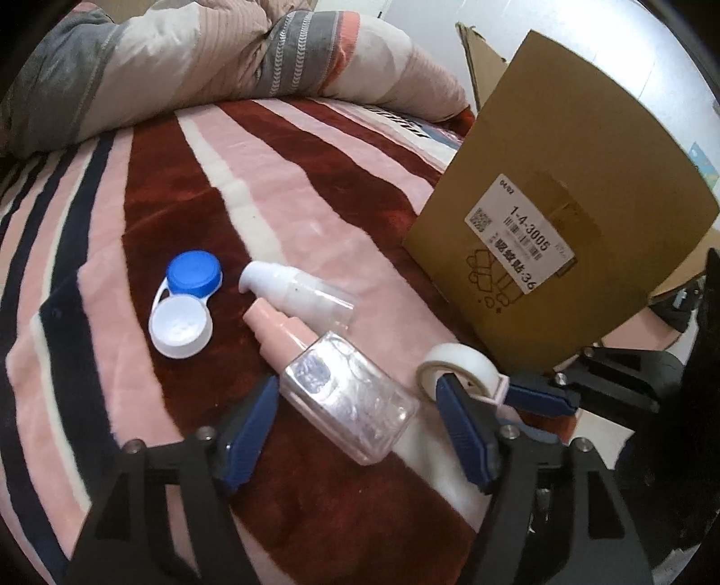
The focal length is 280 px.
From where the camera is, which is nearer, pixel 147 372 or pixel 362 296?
pixel 147 372

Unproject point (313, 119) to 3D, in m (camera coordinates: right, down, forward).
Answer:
(-0.071, -0.294, 0.365)

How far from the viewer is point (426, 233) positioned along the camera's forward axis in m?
0.180

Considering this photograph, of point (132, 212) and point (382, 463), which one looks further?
point (132, 212)

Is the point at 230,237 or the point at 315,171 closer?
the point at 230,237

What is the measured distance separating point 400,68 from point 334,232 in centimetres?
56.4

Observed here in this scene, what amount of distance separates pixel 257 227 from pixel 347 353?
112 millimetres

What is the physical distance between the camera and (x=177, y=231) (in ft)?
0.471

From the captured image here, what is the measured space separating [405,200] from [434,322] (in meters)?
0.129

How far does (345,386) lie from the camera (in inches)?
4.09

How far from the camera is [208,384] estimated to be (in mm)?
105

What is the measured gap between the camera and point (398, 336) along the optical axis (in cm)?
15.3

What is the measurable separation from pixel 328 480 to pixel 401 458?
0.118ft

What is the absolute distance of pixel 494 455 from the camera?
6.7cm

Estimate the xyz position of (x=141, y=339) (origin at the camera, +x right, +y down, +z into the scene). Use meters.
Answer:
(-0.106, 0.017, 0.104)

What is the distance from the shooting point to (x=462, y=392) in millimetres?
99

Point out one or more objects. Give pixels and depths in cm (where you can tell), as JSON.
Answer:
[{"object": "large cardboard box", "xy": [563, 216], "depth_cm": 10.4}, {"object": "white pump bottle", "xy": [299, 297], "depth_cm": 12.8}, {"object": "pink cap", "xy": [286, 338], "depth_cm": 11.1}, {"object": "rolled quilt", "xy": [216, 68]}]

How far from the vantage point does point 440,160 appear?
40.4 centimetres
